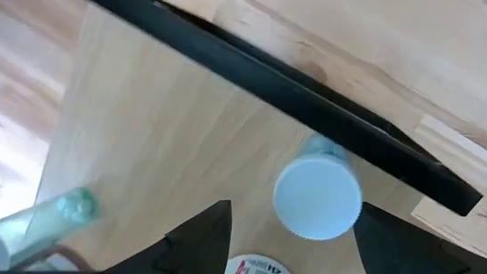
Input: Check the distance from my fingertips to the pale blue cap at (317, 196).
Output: 0.026 meters
